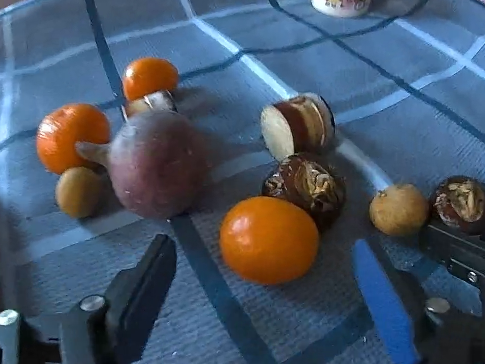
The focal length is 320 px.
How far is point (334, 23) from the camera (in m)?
0.331
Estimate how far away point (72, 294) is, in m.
0.118
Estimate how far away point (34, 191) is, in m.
0.157
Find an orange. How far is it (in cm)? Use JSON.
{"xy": [269, 240], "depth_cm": 11.6}
